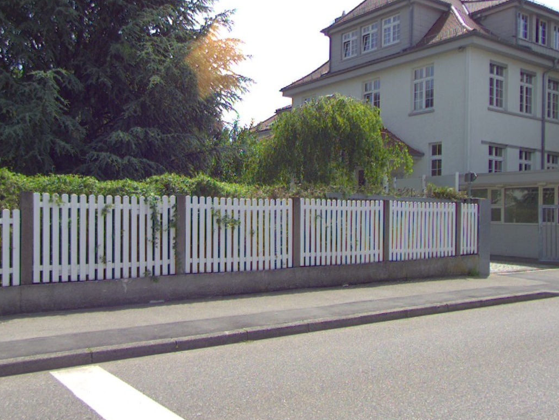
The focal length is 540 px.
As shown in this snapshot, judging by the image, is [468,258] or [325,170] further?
[325,170]

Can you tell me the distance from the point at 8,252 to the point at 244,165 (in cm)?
999

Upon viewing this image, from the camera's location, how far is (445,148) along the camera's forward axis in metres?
24.4

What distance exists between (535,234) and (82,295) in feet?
49.9

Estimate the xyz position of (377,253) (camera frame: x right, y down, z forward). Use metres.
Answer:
(1.97, 0.86, 11.60)

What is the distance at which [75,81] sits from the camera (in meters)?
12.3

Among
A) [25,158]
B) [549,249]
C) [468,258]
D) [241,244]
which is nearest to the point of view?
[241,244]

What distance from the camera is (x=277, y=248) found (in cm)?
1006

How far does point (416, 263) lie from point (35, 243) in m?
8.23

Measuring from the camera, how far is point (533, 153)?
89.3ft

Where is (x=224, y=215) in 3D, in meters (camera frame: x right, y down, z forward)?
(-0.95, 0.08, 9.12)

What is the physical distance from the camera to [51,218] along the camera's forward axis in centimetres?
719

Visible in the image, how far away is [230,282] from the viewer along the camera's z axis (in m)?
9.06

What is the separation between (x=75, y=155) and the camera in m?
13.1

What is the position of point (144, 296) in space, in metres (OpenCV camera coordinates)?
(-2.07, 1.27, 8.03)

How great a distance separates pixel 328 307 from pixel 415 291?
216 centimetres

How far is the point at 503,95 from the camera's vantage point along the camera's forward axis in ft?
84.3

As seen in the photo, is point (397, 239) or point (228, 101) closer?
point (397, 239)

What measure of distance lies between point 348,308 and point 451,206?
6.05 meters

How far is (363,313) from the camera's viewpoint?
26.5ft

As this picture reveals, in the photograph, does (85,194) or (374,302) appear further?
(374,302)

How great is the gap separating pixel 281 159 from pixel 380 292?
196 inches

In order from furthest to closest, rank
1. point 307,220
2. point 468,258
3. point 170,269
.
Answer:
point 468,258
point 307,220
point 170,269
